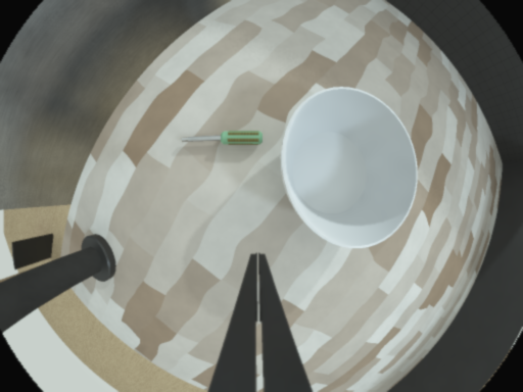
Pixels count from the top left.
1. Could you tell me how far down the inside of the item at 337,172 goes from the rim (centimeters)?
approximately 8.4 cm
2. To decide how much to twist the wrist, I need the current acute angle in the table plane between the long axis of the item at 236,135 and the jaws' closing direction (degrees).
approximately 1 degree
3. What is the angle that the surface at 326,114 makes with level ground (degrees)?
approximately 70 degrees
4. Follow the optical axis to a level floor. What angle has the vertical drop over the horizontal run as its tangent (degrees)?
approximately 88 degrees
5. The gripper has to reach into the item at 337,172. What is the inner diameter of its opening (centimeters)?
approximately 16.9 cm
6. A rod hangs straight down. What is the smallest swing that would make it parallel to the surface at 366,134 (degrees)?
approximately 22 degrees
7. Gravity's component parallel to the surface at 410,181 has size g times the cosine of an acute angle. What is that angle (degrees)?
approximately 6 degrees
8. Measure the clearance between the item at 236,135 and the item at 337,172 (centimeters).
approximately 3.7 cm
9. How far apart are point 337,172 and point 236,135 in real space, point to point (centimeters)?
approximately 15.0 cm
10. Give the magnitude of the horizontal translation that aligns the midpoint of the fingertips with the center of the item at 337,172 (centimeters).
approximately 12.9 cm
